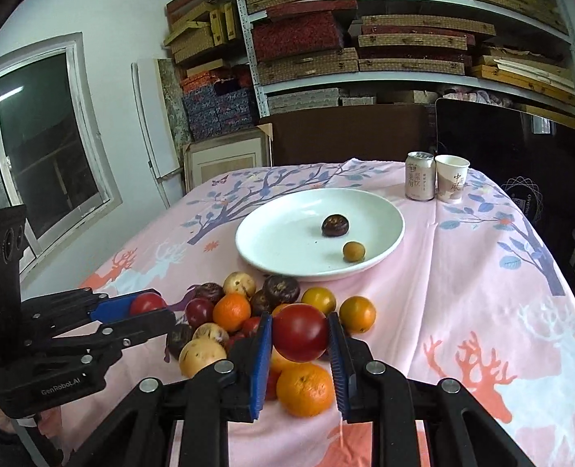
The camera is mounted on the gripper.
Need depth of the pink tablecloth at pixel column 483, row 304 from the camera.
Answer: roughly 21.1 centimetres
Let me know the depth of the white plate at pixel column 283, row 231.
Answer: roughly 42.7 centimetres
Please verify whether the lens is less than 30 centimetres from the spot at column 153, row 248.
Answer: no
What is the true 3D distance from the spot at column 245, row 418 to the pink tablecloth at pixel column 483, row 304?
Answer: roughly 27.8 centimetres
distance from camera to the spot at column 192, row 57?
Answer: roughly 129.8 centimetres
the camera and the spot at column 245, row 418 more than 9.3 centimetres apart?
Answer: no
